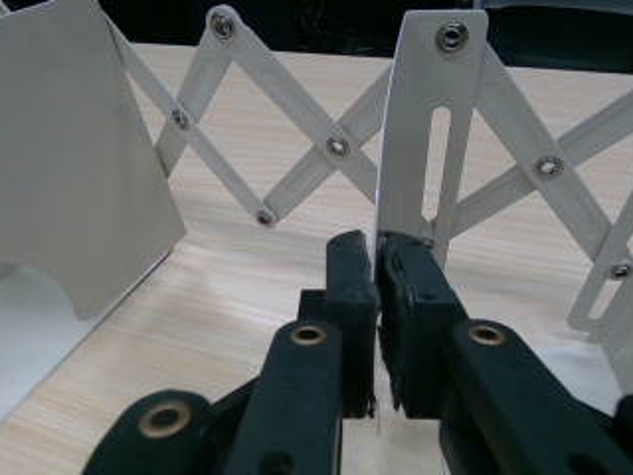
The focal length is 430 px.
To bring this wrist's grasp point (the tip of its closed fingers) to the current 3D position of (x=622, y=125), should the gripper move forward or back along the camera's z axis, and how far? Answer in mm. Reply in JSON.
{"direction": "forward", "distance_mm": 22}

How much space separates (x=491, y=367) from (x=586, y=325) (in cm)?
18.4

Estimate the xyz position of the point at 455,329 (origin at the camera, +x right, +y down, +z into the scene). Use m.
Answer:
(0.023, 0.015, 0.071)

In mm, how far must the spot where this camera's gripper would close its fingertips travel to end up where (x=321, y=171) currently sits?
82

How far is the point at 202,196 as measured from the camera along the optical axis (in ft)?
1.07

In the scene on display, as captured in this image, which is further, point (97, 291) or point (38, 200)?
point (97, 291)

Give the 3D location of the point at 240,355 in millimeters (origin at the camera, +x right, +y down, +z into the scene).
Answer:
(-39, 61, 225)

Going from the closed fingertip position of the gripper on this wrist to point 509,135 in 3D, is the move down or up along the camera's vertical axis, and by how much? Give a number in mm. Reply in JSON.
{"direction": "up", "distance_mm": 39}

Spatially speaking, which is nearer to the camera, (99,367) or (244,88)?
(99,367)

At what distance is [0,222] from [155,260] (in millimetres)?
93

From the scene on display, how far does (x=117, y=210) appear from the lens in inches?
9.21

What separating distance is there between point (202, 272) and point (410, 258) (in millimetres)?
204

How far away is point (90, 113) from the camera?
0.669 ft

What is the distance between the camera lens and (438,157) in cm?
34.2

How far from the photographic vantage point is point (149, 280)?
27.0 centimetres

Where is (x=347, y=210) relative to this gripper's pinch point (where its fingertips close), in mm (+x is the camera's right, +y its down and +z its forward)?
(9, -25, 191)

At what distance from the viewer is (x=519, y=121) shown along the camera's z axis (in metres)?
0.13

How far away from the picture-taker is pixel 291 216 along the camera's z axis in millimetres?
303

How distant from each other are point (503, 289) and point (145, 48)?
1.822 feet

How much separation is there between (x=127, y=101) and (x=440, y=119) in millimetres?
269

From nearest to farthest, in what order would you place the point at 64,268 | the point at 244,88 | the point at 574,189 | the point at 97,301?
the point at 574,189 → the point at 64,268 → the point at 97,301 → the point at 244,88

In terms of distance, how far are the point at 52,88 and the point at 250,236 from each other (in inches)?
5.53

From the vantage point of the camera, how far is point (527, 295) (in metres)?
0.24

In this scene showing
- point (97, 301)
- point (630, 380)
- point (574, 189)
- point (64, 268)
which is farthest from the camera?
point (97, 301)

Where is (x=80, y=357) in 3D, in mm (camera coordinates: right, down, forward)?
(-126, 64, 233)

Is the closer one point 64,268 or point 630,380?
point 630,380

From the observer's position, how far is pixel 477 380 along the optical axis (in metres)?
0.06
